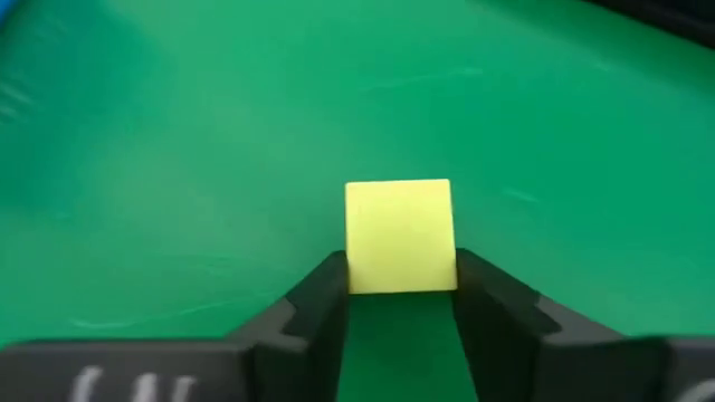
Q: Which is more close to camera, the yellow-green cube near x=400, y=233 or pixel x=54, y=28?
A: The yellow-green cube near x=400, y=233
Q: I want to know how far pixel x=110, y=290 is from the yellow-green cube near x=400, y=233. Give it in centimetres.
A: 8.9 cm
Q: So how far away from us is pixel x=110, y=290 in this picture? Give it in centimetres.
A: 10.8 cm
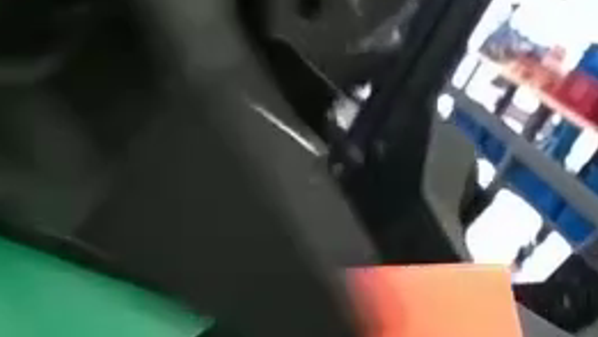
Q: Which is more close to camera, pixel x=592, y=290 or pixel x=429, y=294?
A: Pixel x=429, y=294
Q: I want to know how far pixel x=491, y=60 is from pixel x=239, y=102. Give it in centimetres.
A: 458.4 cm
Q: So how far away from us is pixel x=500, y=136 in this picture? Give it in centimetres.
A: 409.5 cm
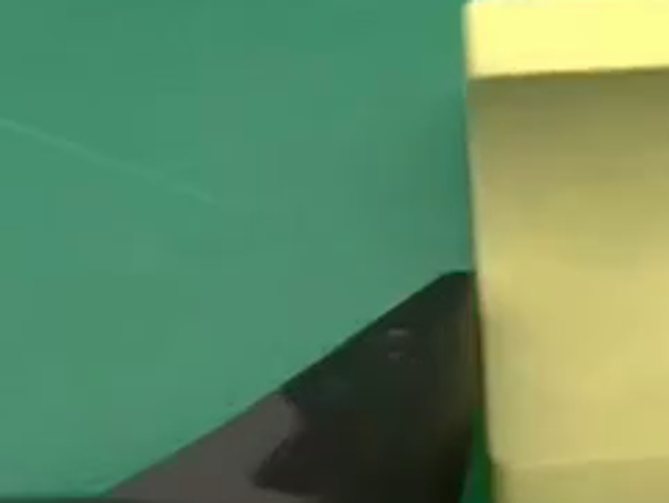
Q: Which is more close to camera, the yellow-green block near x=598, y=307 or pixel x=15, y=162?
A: The yellow-green block near x=598, y=307
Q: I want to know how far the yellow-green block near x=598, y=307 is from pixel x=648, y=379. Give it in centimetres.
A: 1.0 cm
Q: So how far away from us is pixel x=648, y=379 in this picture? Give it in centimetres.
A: 9.4 cm
